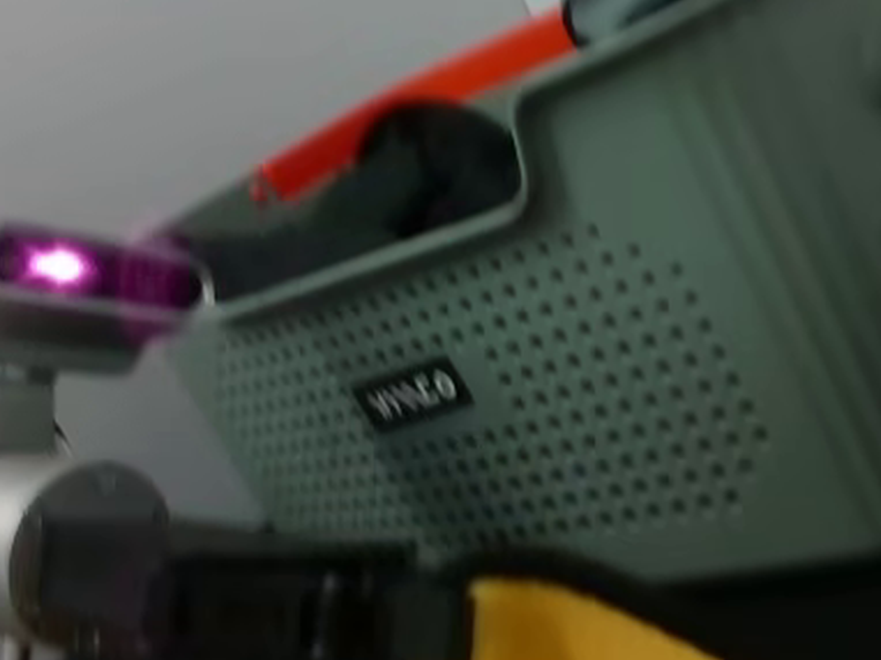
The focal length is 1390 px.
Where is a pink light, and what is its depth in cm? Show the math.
Pixel: (61, 264)
Opposite edges: (31, 254), (86, 277)
Size in the image = sqrt((86 - 31)**2 + (277 - 254)**2) = 60 px
Physical size ~ 1.6 cm
Distance = focal length * physical size / size in the image = 1390 * 1.6 / 60 = 37.1 cm
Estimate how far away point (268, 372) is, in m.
0.556
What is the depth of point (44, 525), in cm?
38.3
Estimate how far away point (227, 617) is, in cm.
36.3
